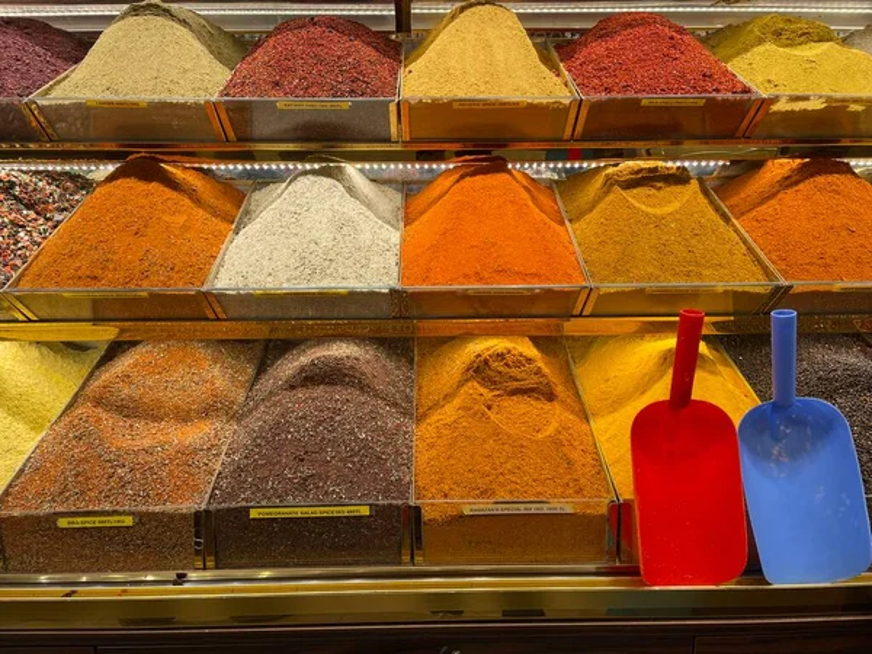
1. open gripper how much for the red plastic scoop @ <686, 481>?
11.7 cm
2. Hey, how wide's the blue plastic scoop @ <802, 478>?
12.8 cm
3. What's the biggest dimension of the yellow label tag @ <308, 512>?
12.9 cm
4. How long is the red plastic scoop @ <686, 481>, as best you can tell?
30.4 cm
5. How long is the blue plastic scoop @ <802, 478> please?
30.2 cm
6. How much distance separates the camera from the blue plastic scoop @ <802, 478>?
115.0 cm
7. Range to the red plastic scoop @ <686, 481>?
115.3 cm
